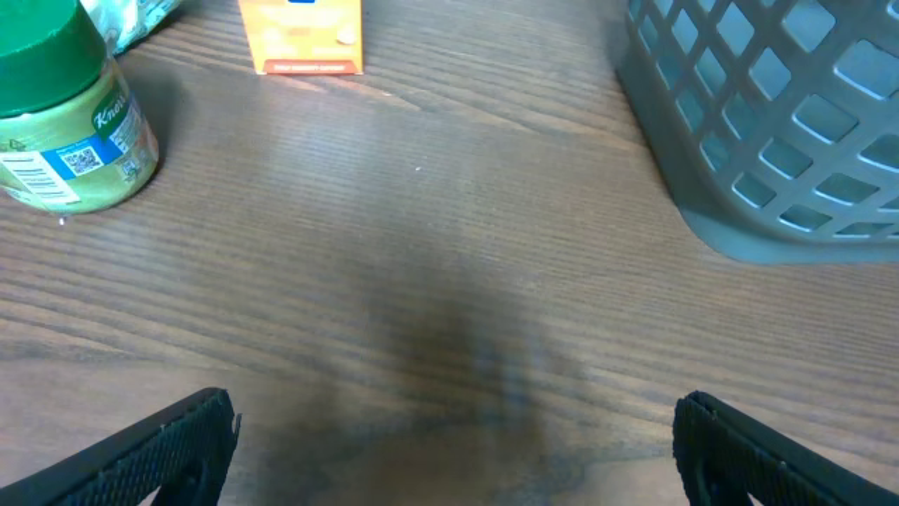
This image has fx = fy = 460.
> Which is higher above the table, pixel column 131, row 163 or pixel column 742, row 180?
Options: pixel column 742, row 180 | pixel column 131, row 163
pixel column 742, row 180
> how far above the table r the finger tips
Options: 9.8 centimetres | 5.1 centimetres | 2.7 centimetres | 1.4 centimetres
9.8 centimetres
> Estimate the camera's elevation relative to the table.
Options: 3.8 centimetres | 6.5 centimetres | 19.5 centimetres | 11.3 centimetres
19.5 centimetres
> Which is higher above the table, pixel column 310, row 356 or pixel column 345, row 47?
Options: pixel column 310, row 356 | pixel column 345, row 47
pixel column 345, row 47
